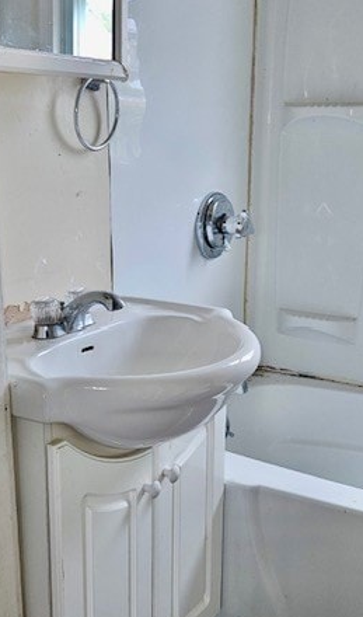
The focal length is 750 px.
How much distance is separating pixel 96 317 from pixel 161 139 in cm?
60

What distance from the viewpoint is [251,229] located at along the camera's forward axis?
2205mm

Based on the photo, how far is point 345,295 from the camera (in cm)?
237

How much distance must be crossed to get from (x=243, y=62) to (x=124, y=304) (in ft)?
3.72

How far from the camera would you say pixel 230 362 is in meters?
1.26

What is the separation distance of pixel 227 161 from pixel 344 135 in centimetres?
36

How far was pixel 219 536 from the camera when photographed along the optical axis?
5.71 ft

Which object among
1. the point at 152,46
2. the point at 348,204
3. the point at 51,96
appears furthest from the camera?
the point at 348,204

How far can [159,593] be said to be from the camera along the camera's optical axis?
1.52 meters

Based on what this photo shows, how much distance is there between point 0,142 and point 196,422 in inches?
26.0

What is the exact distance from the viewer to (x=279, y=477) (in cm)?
173

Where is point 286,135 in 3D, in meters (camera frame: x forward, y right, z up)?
(2.38, 0.33, 0.55)

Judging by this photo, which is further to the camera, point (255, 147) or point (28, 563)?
point (255, 147)

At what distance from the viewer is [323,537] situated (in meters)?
1.64

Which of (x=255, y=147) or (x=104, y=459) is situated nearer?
(x=104, y=459)

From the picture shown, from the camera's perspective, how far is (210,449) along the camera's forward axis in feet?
5.39

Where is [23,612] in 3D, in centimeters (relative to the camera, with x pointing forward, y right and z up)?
(130, -28, -54)

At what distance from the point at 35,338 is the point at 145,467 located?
323 mm

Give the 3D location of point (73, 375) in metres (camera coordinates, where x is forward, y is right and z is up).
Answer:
(1.30, -0.19, -0.12)

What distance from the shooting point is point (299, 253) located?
2.43 meters

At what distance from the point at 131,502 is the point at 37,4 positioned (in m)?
0.95

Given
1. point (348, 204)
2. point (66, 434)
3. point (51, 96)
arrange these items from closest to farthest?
1. point (66, 434)
2. point (51, 96)
3. point (348, 204)
